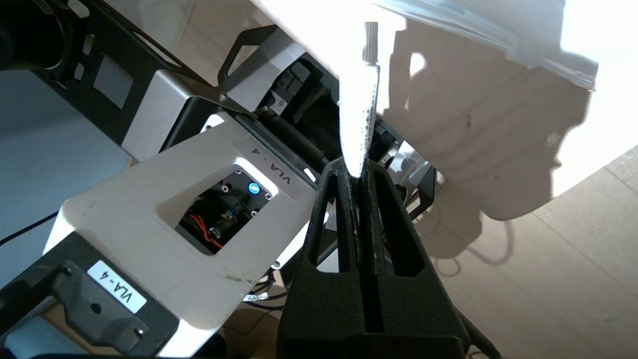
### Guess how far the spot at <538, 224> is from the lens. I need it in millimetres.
955 mm

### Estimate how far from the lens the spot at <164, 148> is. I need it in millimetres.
467 mm

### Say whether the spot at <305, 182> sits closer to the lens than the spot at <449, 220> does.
yes

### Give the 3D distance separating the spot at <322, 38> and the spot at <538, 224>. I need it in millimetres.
991 mm

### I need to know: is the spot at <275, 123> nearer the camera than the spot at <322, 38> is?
no

